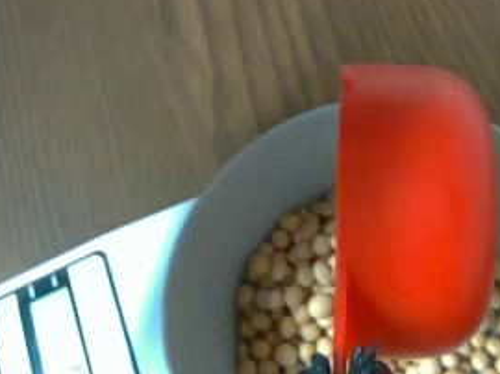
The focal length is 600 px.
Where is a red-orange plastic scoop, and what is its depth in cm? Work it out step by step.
Location: (415, 171)
Edges: (414, 356), (420, 67)
Size in pixels = sqrt((420 - 414)^2 + (356 - 67)^2) = 289 px
Actual size: about 5.7 cm
Distance from the camera = focal length * actual size / size in pixels = 600 * 5.7 / 289 = 11.8 cm
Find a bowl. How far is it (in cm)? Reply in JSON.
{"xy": [280, 174], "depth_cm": 19.4}
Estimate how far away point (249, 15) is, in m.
0.300
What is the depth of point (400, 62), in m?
0.282
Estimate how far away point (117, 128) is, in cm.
28.3
